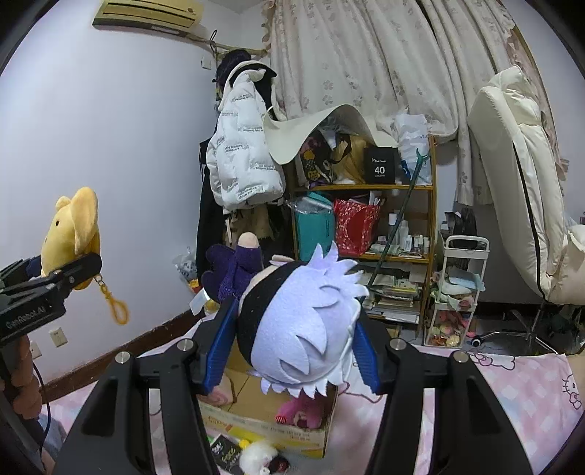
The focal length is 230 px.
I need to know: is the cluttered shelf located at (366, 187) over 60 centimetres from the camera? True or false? True
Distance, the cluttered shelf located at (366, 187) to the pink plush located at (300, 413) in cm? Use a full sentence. The estimated distance from the pink plush located at (300, 413) to the cluttered shelf located at (366, 187) is 88.6 centimetres.
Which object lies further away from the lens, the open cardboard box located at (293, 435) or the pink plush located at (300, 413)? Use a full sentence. Comparing the pink plush located at (300, 413) and the open cardboard box located at (293, 435), the more distant object is the pink plush.
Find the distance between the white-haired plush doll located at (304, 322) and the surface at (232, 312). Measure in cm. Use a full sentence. Measured point to point, the white-haired plush doll located at (304, 322) and the surface at (232, 312) are 3.6 centimetres apart.
